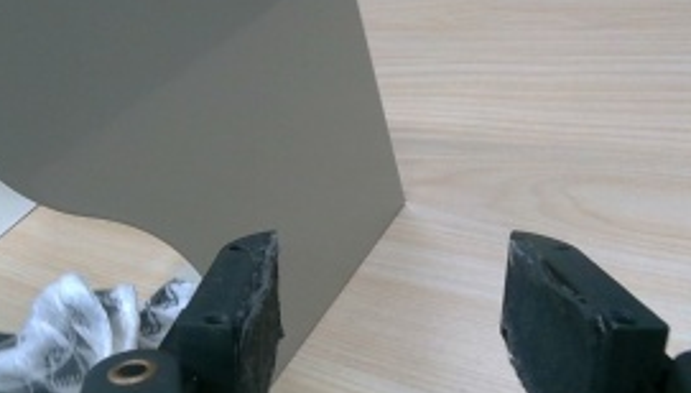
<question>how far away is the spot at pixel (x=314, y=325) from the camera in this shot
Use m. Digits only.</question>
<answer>0.224</answer>
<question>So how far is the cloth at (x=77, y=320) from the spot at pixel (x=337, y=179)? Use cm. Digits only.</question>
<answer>10.8</answer>
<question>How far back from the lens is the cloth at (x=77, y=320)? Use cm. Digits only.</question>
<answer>14.9</answer>
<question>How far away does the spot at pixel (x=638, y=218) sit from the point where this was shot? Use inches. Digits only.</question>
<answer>9.0</answer>
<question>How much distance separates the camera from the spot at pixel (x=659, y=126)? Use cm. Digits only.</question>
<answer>26.8</answer>
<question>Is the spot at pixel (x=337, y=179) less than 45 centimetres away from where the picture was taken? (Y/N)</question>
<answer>Y</answer>
